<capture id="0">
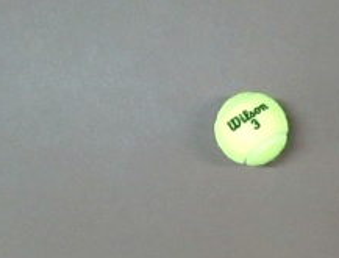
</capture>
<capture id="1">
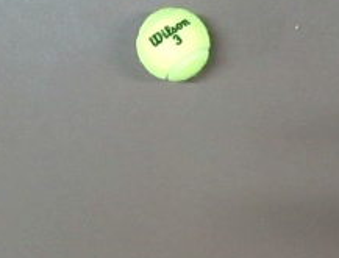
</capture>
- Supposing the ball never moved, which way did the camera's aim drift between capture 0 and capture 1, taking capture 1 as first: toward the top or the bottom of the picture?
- The top.
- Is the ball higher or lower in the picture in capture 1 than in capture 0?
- Higher.
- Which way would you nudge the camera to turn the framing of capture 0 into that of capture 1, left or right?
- Right.
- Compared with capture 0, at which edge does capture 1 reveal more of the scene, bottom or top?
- Bottom.
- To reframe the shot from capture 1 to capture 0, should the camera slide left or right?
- Left.
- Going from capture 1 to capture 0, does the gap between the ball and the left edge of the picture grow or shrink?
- Grow.
